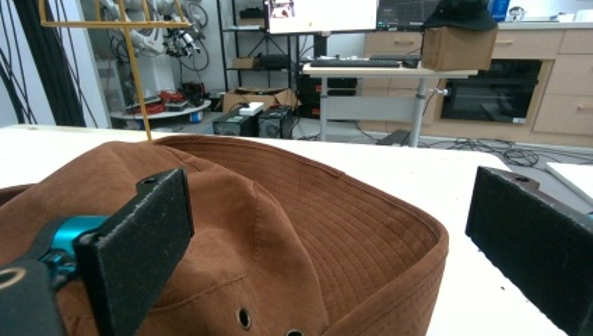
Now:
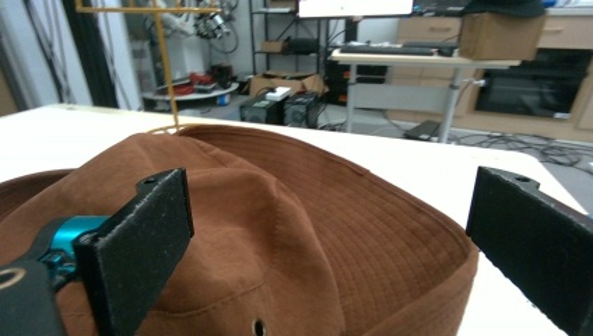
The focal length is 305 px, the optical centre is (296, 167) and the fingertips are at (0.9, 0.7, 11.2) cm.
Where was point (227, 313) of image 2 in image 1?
[211, 302]
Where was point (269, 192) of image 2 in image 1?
[247, 192]
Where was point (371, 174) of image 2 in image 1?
[346, 175]
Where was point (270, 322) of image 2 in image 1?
[254, 313]
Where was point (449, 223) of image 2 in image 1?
[421, 214]
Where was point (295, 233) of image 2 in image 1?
[275, 229]
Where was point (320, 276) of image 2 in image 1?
[301, 268]
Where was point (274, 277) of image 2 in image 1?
[256, 274]
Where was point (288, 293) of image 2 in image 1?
[271, 288]
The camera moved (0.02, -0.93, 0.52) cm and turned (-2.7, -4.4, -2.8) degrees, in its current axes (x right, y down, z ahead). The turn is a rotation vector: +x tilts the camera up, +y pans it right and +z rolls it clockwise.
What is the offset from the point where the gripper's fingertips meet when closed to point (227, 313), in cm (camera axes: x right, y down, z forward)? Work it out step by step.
Same point in image 1: (211, 302)
Lens distortion: small
With the camera's turn undone = (211, 302) rotated by (2.7, 4.4, 2.8) degrees = (231, 279)
Parallax in y = 279 − 313 = -34 px
Pixels from centre = 279 − 167 = 112 px
Depth = (focal length × move down − pixels from centre × move ahead) ÷ parallax = (305 × (-0.93) − 112 × 0.52) ÷ (-34) = (-283.65 − 58.24) ÷ (-34) = -341.89 ÷ (-34) = 10.1 cm
Right of the camera = (x − centre x) × depth ÷ focal length = (227 − 296) × 10.1 ÷ 305 = -2.3 cm
Down from the camera = (y − centre y) × depth ÷ focal length = (313 − 167) × 10.1 ÷ 305 = 4.8 cm
Offset = (right, down, depth) − fingertips = (-2.3, 4.8, 10.1) − (0.9, 0.7, 11.2) = (-3.2, 4.1, -1.1) cm
Would closing now pinch that exact spot? no
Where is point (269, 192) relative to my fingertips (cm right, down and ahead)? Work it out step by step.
Same point in image 1: (247, 192)
Lens distortion: small
With the camera's turn undone = (247, 192) rotated by (2.7, 4.4, 2.8) degrees = (270, 176)
Parallax in y = 176 − 192 = -16 px
Pixels from centre = 176 − 167 = 9 px
Depth = (focal length × move down − pixels from centre × move ahead) ÷ parallax = (305 × (-0.93) − 9 × 0.52) ÷ (-16) = (-283.65 − 4.68) ÷ (-16) = -288.33 ÷ (-16) = 18.0 cm
Right of the camera = (x − centre x) × depth ÷ focal length = (269 − 296) × 18.0 ÷ 305 = -1.6 cm
Down from the camera = (y − centre y) × depth ÷ focal length = (192 − 167) × 18.0 ÷ 305 = 1.5 cm
Offset = (right, down, depth) − fingertips = (-1.6, 1.5, 18.0) − (0.9, 0.7, 11.2) = (-2.5, 0.8, 6.8) cm
Would closing now pinch that exact spot? no
